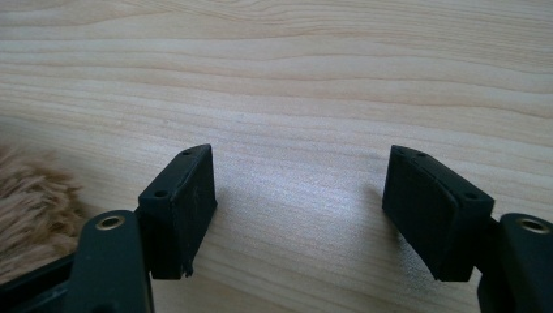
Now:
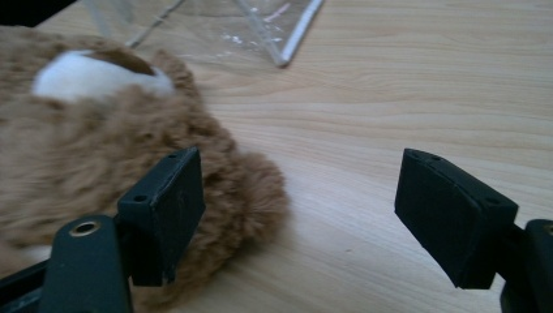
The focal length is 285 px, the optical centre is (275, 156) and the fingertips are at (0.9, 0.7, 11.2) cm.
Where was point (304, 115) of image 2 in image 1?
[150, 60]
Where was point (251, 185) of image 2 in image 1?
out of view
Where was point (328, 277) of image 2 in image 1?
out of view
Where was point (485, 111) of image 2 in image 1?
[414, 52]
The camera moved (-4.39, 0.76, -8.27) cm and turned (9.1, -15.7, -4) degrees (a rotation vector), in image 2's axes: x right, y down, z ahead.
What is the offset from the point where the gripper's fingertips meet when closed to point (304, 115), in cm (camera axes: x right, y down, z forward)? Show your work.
In image 1: (150, 60)
Lens distortion: small
Without the rotation = (150, 60) rotated by (-9.1, 15.7, 4) degrees = (243, 108)
Shift in x = 243 - 304 = -61 px
Pixels from centre = 243 - 275 = -32 px
Depth = (focal length * move right - pixels from centre * move ahead) / shift = (285 * (-4.39) - (-32) * (-8.27)) / (-61) = (-1251.15 - 264.64) / (-61) = -1515.79 / (-61) = 24.8 cm
Right of the camera = (x - centre x) * depth / focal length = (304 - 275) * 24.8 / 285 = 2.5 cm
Down from the camera = (y - centre y) * depth / focal length = (115 - 156) * 24.8 / 285 = -3.6 cm
Offset = (right, down, depth) - fingertips = (2.5, -3.6, 24.8) - (0.9, 0.7, 11.2) = (1.6, -4.3, 13.6) cm
Would closing now pinch that exact spot? no
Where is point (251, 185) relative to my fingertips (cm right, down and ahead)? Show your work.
In image 1: out of view, so can't triangulate
Estimated depth ≈ 17.7 cm
Right of the camera = (x - centre x) * depth / focal length = (251 - 275) * 17.7 / 285 = -1.5 cm
Down from the camera = (y - centre y) * depth / focal length = (185 - 156) * 17.7 / 285 = 1.8 cm
Offset = (right, down, depth) - fingertips = (-1.5, 1.8, 17.7) - (0.9, 0.7, 11.2) = (-2.4, 1.1, 6.5) cm
Would closing now pinch that exact spot? no
